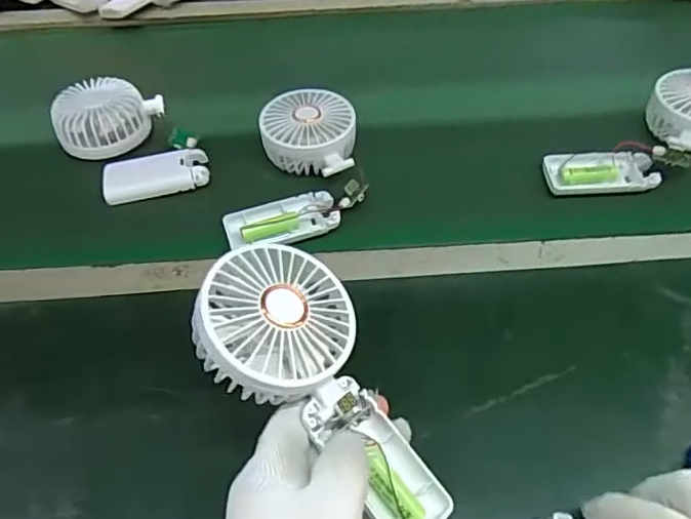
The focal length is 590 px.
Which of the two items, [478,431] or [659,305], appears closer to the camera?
[478,431]

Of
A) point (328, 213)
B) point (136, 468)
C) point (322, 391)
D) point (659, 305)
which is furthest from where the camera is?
point (328, 213)

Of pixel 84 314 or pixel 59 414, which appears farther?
pixel 84 314

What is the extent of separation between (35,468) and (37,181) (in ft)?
1.12

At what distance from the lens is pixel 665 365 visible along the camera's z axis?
40.0cm

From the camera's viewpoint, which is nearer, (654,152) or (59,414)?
(59,414)

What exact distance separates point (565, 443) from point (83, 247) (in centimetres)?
47.7

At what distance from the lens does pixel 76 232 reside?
1.955ft

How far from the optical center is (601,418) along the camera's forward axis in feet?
1.25

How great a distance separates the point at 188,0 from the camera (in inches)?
29.54

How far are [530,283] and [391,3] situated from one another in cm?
45.5

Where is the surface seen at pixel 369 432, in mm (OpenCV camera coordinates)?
(14, 97, 330)

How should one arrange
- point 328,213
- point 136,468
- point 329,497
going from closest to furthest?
1. point 329,497
2. point 136,468
3. point 328,213

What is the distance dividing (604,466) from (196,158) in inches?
16.36

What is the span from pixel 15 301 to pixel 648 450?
1.510 feet

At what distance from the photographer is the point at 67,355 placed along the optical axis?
430 mm

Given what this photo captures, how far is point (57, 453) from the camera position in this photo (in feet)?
1.26

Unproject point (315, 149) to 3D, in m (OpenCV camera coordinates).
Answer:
(-0.027, -0.098, 0.522)

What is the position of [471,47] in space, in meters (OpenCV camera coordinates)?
(0.151, -0.254, 0.705)

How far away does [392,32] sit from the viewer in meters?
0.71

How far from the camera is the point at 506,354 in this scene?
0.41 m

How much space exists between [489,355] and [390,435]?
116mm

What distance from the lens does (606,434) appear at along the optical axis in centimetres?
37.4
